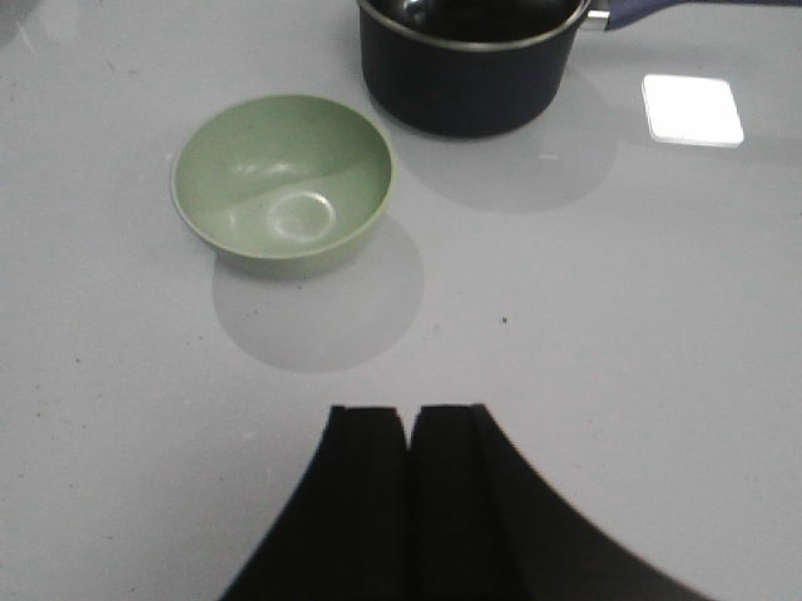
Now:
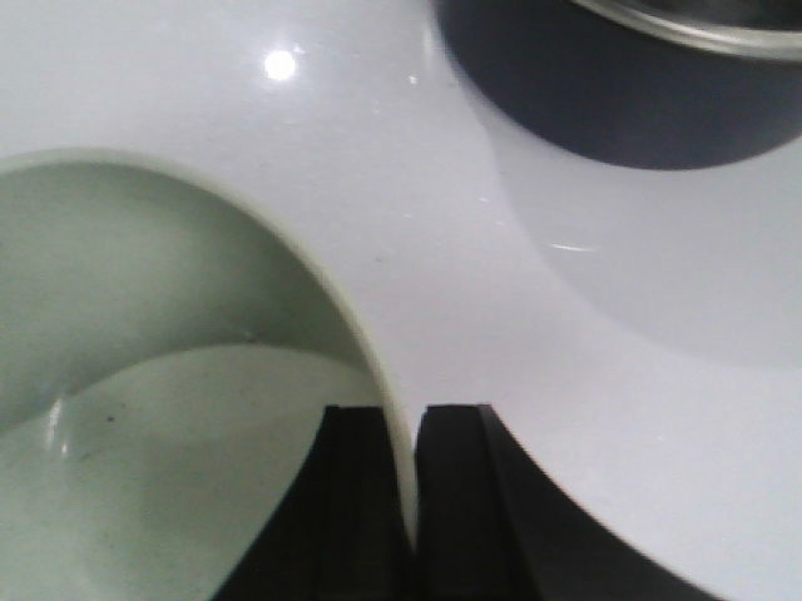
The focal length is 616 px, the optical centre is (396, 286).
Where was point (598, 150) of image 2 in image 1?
[430, 125]
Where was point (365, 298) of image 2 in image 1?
[322, 182]
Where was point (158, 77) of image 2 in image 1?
[229, 99]
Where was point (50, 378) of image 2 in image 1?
[189, 158]
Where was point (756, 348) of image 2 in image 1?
[504, 204]
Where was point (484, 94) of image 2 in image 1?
[381, 110]
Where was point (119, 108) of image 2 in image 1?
[209, 109]
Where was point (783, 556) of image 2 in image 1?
[518, 282]
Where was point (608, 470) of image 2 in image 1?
[436, 248]
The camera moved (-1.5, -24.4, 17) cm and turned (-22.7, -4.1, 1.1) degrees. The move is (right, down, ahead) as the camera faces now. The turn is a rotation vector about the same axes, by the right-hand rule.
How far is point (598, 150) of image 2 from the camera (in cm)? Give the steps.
Same point in image 1: (430, 125)
Lens distortion: small
Without the rotation = (430, 125) rotated by (22.7, 4.1, -1.1) degrees = (481, -188)
Parallax in y = -188 − 150 = -338 px
Pixels from centre = -188 − 286 = -474 px
Depth = (focal length × move down − pixels from centre × move ahead) ÷ parallax = (616 × (-24.4) − (-474) × 17) ÷ (-338) = (-15030.4 − (-8058)) ÷ (-338) = -6972.4 ÷ (-338) = 20.6 cm
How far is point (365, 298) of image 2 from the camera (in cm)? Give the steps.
Same point in image 1: (322, 182)
Lens distortion: small
Without the rotation = (322, 182) rotated by (22.7, 4.1, -1.1) degrees = (354, -100)
Parallax in y = -100 − 298 = -398 px
Pixels from centre = -100 − 286 = -386 px
Depth = (focal length × move down − pixels from centre × move ahead) ÷ parallax = (616 × (-24.4) − (-386) × 17) ÷ (-398) = (-15030.4 − (-6562)) ÷ (-398) = -8468.4 ÷ (-398) = 21.3 cm
